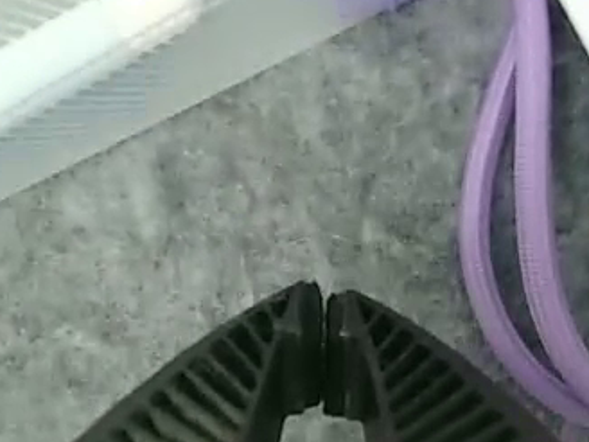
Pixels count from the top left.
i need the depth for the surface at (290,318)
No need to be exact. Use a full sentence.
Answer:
The image puts the surface at (290,318) at a depth of 0.12 m.
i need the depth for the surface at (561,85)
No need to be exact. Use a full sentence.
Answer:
The image puts the surface at (561,85) at a depth of 0.14 m.
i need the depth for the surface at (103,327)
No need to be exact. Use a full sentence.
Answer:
The image puts the surface at (103,327) at a depth of 0.15 m.
